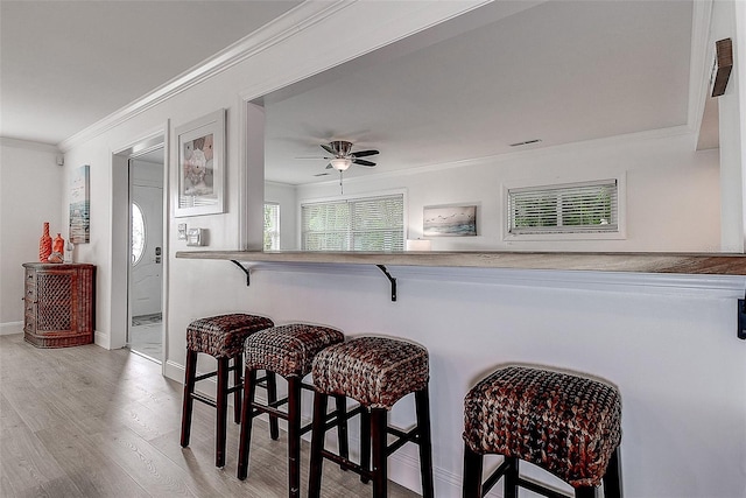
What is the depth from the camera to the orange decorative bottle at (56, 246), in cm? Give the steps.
Edge pixels: (57, 233), (55, 263)
Real size parallel to the image plane ≈ 34.2 cm
Size in pixels = √((57 − 55)² + (263 − 233)²) = 30 px
Focal length ≈ 400 px
Distance from the camera = focal length × real size ÷ size in pixels = 400 × 34.2 ÷ 30 = 456.0 cm
